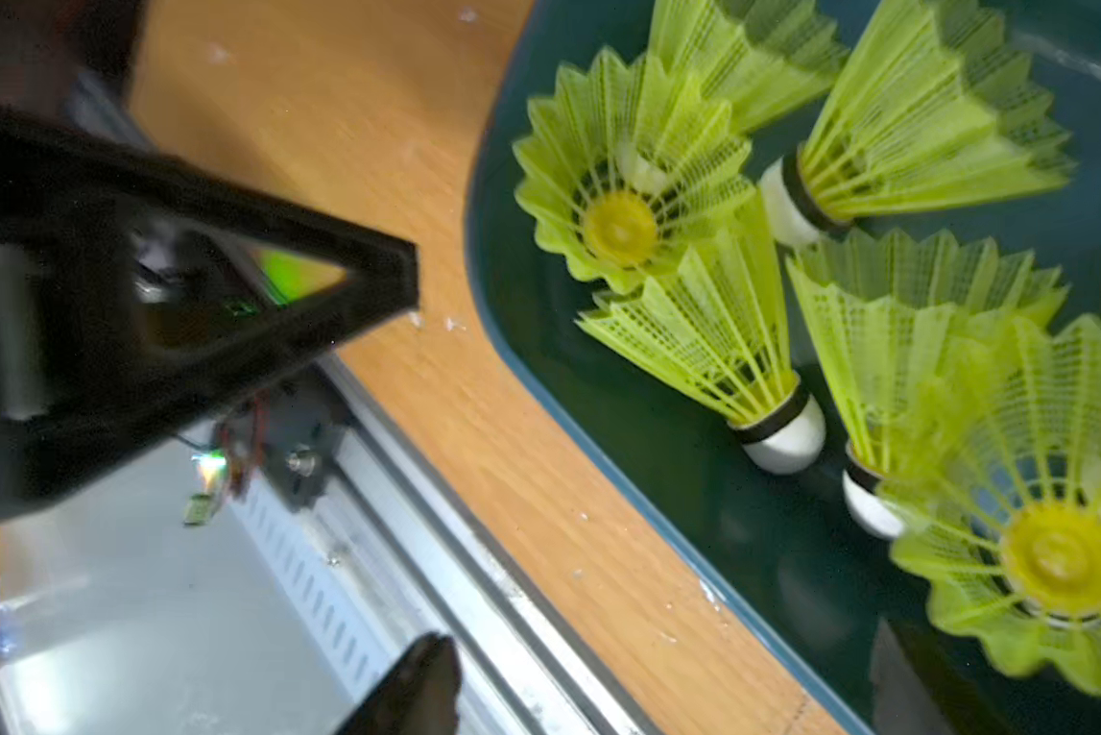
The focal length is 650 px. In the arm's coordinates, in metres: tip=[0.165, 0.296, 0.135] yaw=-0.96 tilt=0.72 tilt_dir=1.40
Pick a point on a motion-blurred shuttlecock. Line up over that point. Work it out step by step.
Motion-blurred shuttlecock: pixel (1089, 537)
Where the gripper would land: (846, 494)
Offset right in the picture ≈ 0.059 m
Offset up in the picture ≈ 0.002 m
Picture right, in the arm's axes = (cos(yaw), sin(yaw)) = (cos(-0.96), sin(-0.96)) = (0.574, -0.819)
Picture up, in the arm's axes = (-sin(yaw), cos(yaw)) = (0.819, 0.574)
Move = offset right · picture right + offset up · picture up = 0.059 · (0.574, -0.819) + 0.002 · (0.819, 0.574) = (0.036, -0.047) m
Goal = tip + move = (0.165, 0.296) + (0.036, -0.047) = (0.201, 0.249) m
Distance to move = √(0.036² + (-0.047)²) = 0.059 m
Lined up before the move (within 0.02 m)? 0.059 ≥ 0.02, so no
